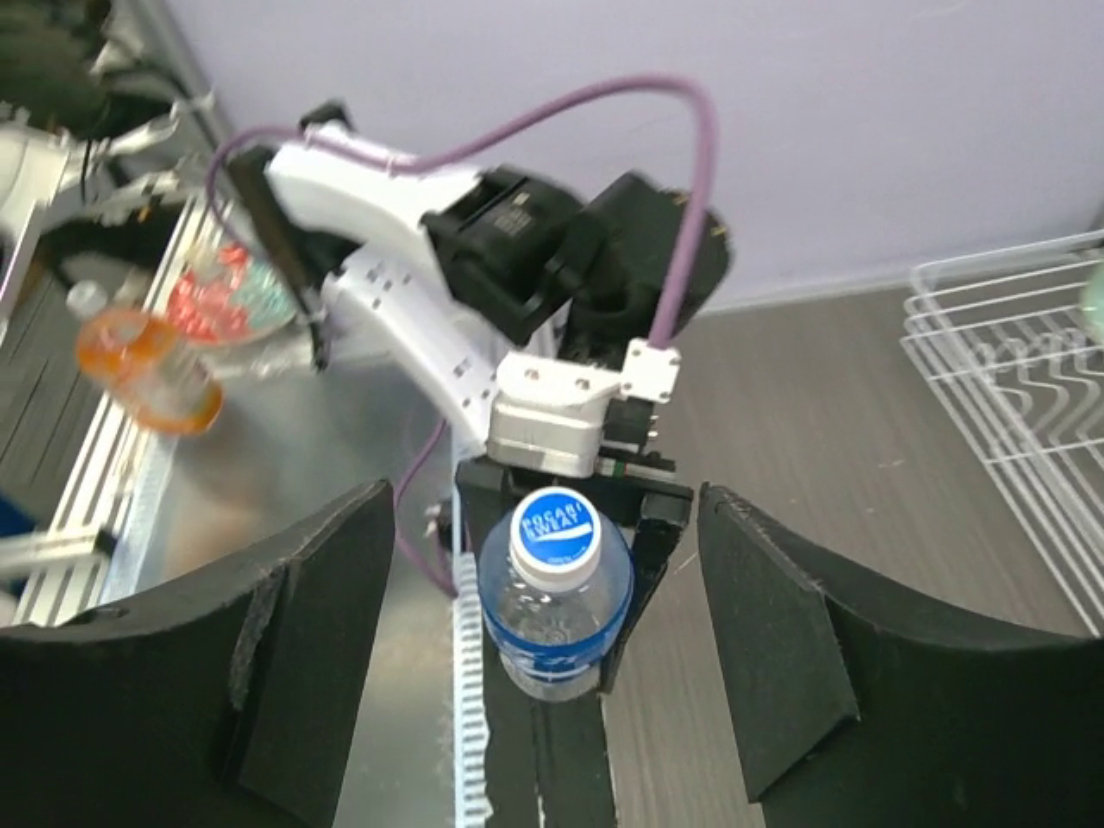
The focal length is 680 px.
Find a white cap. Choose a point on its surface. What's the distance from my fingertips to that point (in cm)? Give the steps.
Where the fingertips would meet: at (541, 495), depth ≈ 14.9 cm
White cap: at (558, 525), depth ≈ 21.3 cm
Forward = object depth - fingertip depth = 21.3 - 14.9 = 6.4 cm
Right of the fingertips ≈ 0.4 cm
Down from the fingertips ≈ 1.7 cm
Distance = √(forward² + right² + down²) = √(6.4² + 0.4² + 1.7²) = 6.6 cm
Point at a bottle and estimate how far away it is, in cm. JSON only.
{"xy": [554, 559], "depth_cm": 21.0}
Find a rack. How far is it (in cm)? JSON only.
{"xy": [997, 340], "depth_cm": 74.5}
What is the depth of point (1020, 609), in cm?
58.5
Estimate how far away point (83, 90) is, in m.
1.219
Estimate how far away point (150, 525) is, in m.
0.746
